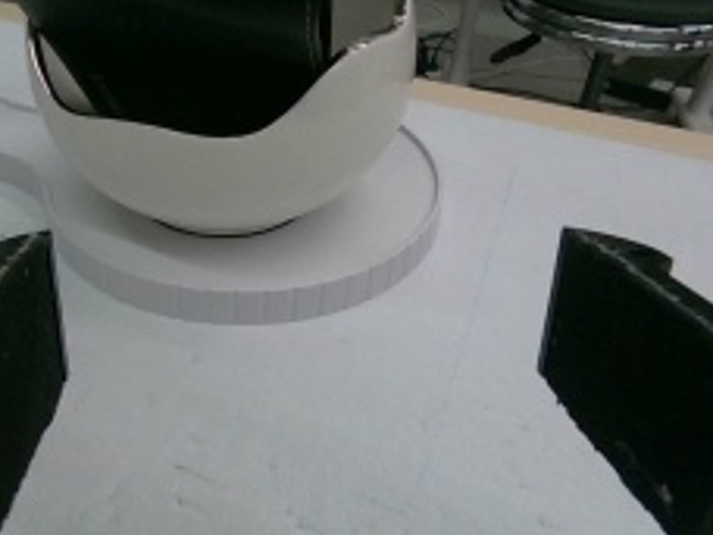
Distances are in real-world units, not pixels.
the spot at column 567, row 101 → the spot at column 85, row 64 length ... 1856 mm
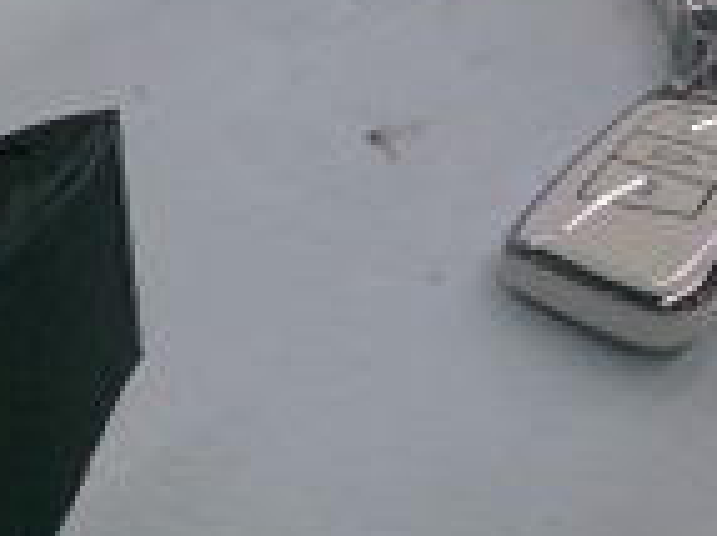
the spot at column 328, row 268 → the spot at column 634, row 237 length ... 59 mm
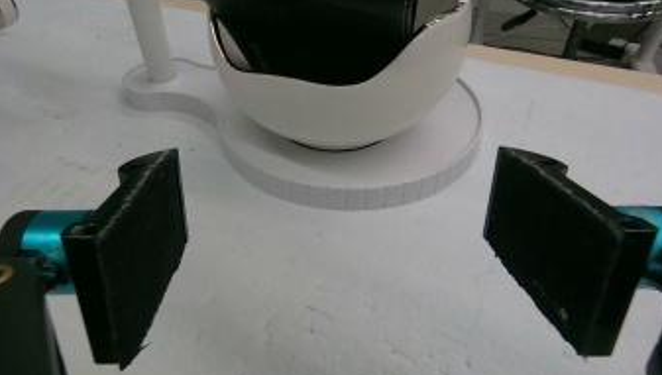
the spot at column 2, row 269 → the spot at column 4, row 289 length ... 6 mm
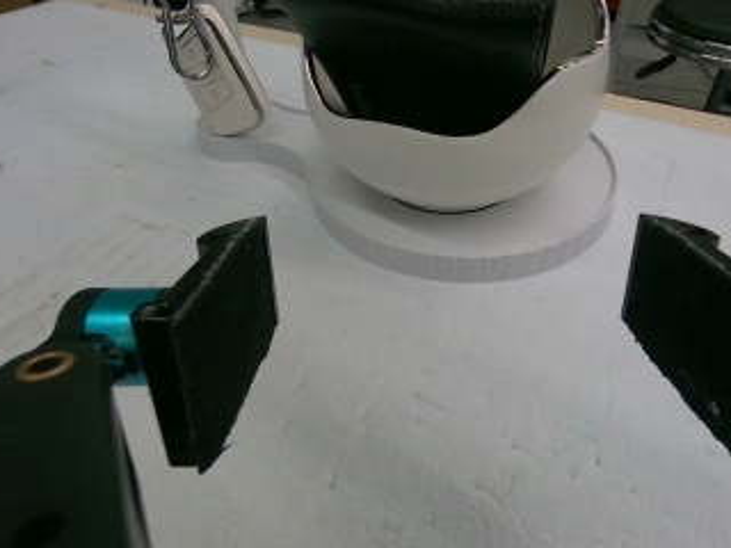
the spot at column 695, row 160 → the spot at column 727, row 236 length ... 72 mm
